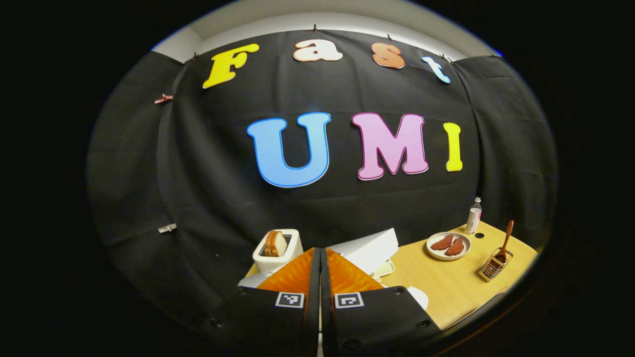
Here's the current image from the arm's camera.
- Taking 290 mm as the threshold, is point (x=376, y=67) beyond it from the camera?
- yes
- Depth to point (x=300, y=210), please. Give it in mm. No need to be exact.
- 589 mm
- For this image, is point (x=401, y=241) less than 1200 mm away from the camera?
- yes
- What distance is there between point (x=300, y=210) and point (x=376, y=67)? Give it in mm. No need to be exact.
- 807 mm
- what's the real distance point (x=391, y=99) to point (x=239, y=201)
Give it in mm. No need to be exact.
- 792 mm
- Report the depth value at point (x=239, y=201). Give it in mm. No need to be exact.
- 570 mm
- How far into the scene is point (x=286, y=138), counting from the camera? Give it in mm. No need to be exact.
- 565 mm
